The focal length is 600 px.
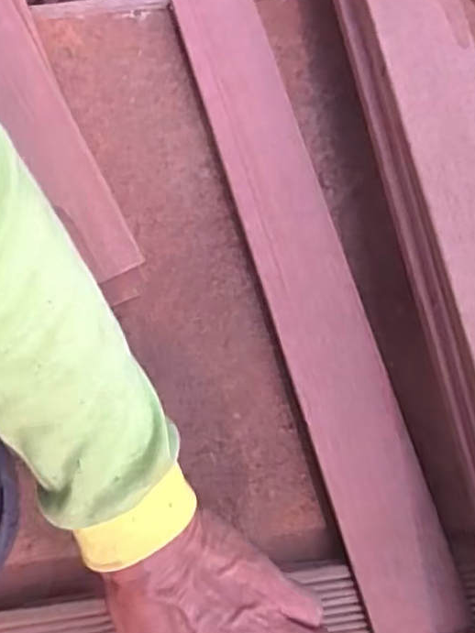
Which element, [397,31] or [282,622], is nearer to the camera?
[282,622]

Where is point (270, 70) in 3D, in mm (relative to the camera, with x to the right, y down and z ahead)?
(25, -193, 455)

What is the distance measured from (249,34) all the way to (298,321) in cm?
23.2

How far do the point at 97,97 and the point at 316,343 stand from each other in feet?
0.87

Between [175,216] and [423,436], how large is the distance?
0.24 metres

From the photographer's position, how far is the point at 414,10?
0.40m

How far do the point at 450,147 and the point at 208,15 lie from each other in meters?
0.22

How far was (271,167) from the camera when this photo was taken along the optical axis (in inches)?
17.46

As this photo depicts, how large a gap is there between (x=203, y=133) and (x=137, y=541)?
12.39 inches

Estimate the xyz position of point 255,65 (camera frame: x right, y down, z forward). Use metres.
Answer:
(0.014, -0.197, 0.454)

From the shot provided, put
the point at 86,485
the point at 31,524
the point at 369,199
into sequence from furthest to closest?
the point at 369,199 > the point at 31,524 > the point at 86,485

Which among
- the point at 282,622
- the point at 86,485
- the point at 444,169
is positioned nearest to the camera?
the point at 86,485

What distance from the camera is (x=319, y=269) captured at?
432 millimetres

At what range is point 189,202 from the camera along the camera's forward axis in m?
0.46

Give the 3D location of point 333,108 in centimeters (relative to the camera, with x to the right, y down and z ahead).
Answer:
(7.8, -16.9, 47.9)

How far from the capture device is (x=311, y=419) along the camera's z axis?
41.6 cm

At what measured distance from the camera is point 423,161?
38.2cm

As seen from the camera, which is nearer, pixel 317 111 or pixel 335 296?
pixel 335 296

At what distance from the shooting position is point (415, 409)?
446 millimetres

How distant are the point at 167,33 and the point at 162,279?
0.695ft

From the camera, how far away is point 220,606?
29.7 cm

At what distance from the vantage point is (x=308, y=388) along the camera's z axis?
41.7 centimetres

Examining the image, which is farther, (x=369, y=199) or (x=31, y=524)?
(x=369, y=199)
